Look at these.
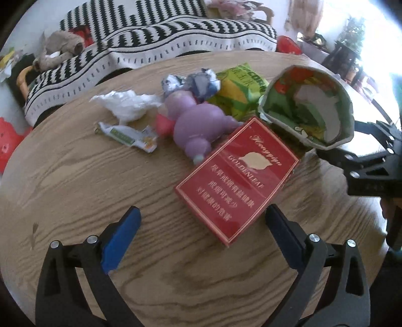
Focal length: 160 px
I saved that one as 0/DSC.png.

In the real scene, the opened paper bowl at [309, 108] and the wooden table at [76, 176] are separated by 25 cm, point to point.
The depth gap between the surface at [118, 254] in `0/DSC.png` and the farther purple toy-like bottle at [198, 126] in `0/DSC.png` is 5 cm.
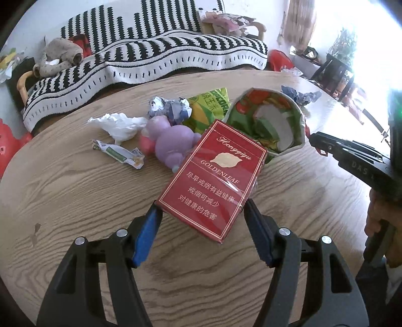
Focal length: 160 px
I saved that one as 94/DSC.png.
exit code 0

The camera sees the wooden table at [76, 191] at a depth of 15 cm.
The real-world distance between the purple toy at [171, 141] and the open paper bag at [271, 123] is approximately 11 cm.
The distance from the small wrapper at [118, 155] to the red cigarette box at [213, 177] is 13 cm.
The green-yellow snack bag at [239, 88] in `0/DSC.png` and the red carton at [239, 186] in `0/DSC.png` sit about 11 cm from each other.
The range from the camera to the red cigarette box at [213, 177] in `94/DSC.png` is 11 cm.
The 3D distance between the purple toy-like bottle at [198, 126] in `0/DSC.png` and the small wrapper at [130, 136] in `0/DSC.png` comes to 8 cm.
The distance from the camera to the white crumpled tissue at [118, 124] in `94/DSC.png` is 19 cm.
